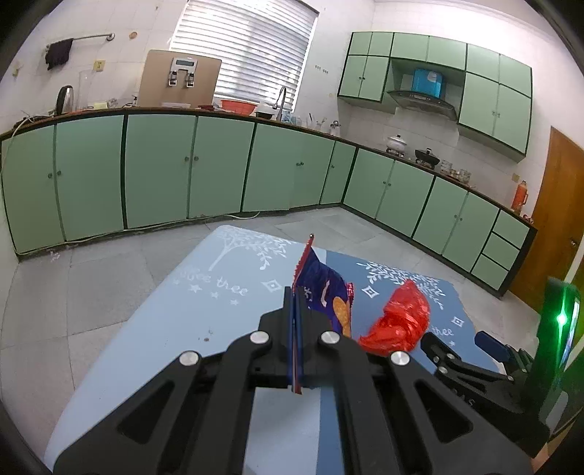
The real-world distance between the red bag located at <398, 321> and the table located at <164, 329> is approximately 0.9 feet.
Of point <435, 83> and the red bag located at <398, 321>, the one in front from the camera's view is the red bag located at <398, 321>.
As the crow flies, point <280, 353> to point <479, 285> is 7.8 feet.
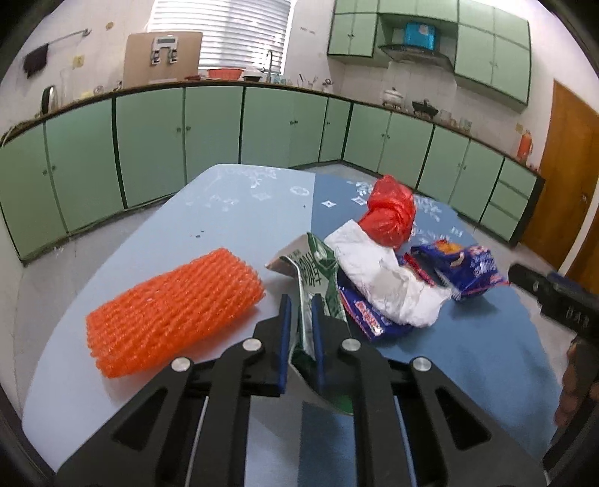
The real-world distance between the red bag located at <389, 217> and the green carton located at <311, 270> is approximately 0.4 feet.
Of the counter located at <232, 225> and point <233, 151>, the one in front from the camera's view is the counter located at <232, 225>.
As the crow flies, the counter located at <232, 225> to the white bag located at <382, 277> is 0.6 feet.
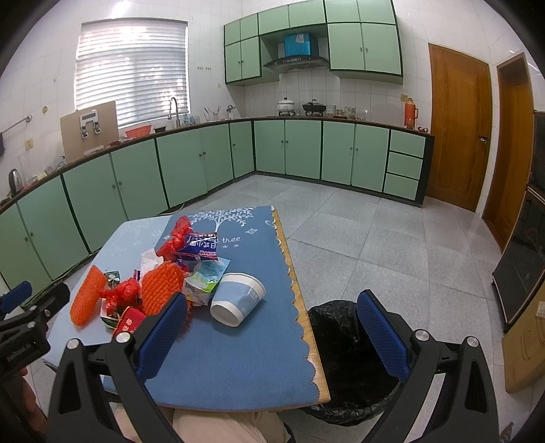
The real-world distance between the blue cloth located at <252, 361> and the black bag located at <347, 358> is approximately 1.5 feet.
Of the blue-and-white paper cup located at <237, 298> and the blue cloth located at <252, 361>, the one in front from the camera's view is the blue cloth.
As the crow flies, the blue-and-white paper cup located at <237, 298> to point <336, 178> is 7.2 feet.
